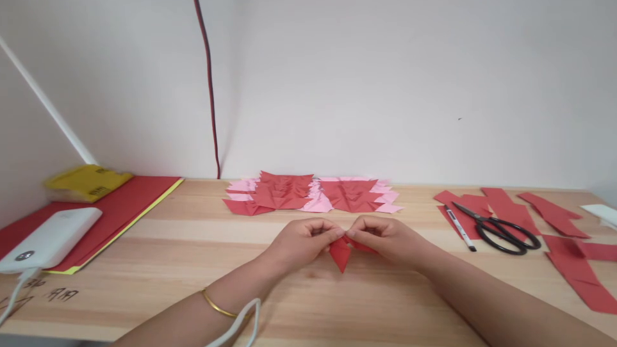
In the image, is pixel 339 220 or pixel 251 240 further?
pixel 339 220

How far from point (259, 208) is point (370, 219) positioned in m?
0.23

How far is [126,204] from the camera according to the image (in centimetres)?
44.4

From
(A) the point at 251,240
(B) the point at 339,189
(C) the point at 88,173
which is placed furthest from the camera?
(C) the point at 88,173

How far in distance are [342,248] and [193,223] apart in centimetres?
29.4

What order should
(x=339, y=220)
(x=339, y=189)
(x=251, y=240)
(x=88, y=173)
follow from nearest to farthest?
(x=251, y=240)
(x=339, y=220)
(x=339, y=189)
(x=88, y=173)

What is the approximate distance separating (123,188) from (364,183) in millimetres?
567

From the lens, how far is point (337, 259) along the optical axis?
258 mm

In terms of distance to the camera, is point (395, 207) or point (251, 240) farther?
point (395, 207)

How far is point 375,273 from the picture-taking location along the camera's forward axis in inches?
10.96

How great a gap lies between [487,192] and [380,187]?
23.6 centimetres

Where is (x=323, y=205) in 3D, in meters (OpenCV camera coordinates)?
(0.031, 0.087, 0.407)

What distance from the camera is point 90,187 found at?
0.47 meters

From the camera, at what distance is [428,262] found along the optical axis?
0.22m

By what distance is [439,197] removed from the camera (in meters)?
0.43

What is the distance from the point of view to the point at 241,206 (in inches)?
16.18

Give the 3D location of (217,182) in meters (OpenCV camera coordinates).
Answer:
(-0.226, 0.032, 0.513)

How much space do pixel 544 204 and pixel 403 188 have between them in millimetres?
285

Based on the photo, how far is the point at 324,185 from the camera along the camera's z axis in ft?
1.50

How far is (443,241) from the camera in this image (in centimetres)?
33.2

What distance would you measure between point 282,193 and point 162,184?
0.32 metres

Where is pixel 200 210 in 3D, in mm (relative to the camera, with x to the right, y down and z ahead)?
(-222, 101, 418)

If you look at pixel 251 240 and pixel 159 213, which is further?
pixel 159 213
